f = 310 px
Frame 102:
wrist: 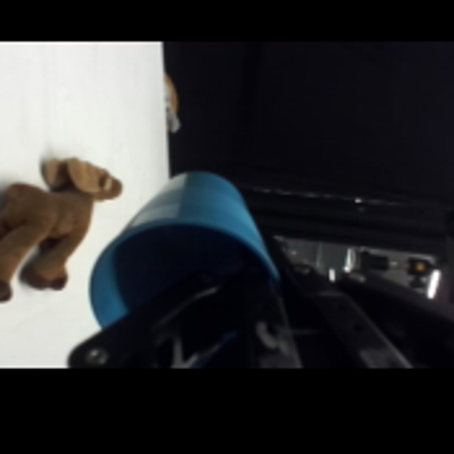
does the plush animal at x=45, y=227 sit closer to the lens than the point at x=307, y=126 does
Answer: yes
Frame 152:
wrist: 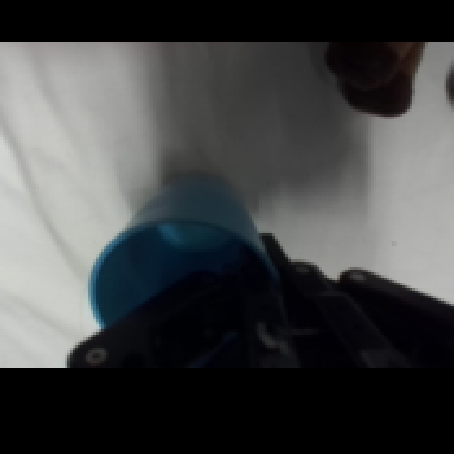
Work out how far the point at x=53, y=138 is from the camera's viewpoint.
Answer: approx. 17.5 cm
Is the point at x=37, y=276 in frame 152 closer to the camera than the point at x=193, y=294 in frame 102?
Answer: no
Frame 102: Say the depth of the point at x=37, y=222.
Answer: approx. 32.2 cm
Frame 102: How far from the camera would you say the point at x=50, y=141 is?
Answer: approx. 37.4 cm
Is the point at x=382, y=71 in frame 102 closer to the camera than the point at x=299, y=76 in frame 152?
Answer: no
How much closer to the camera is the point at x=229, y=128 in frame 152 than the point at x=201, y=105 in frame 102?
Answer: 91.1 cm
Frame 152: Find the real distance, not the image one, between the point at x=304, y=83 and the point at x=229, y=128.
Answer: approx. 4.6 cm
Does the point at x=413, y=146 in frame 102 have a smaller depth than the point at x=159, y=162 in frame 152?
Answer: no
